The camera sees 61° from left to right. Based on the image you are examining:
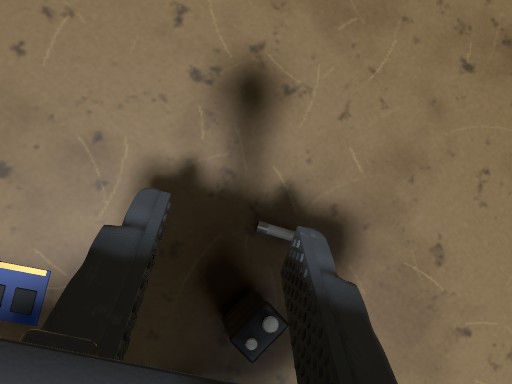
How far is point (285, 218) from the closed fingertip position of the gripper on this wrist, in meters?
0.11

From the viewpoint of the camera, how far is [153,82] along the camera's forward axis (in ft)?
0.83

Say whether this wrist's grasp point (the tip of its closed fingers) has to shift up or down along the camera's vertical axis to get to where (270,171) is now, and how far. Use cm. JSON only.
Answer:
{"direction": "up", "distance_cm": 2.7}

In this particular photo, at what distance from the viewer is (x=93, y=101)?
24.7 centimetres

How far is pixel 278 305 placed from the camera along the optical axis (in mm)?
257

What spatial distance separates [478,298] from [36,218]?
0.884 ft

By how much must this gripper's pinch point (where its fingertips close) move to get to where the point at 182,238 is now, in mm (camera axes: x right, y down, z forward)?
(-32, 12, 99)

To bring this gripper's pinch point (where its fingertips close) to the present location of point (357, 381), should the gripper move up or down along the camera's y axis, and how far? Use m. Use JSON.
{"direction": "down", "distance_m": 0.024}

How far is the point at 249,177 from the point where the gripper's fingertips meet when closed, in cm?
11.0

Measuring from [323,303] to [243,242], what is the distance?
0.15m

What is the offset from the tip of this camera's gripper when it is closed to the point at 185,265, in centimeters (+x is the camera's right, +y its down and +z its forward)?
(-3.1, 2.8, 9.8)

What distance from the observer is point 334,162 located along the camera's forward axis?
269mm

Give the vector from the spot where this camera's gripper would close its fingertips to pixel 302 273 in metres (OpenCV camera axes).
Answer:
(0.023, 0.010, -0.023)

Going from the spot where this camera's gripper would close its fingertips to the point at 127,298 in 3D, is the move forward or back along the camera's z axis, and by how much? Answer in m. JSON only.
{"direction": "back", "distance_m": 0.059}

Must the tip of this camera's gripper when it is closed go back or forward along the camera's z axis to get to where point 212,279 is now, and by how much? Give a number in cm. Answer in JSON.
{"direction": "forward", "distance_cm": 10.0}

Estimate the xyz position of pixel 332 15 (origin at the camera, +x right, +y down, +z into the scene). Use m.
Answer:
(0.048, -0.110, 0.274)

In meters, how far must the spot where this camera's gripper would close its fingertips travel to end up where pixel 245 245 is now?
0.11

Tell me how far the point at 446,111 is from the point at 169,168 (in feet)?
0.59

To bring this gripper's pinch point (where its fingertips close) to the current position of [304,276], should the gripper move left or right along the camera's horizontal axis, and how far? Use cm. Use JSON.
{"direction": "right", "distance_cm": 2.4}

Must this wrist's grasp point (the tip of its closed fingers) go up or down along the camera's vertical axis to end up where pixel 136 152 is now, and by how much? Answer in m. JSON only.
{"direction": "up", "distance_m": 0.037}
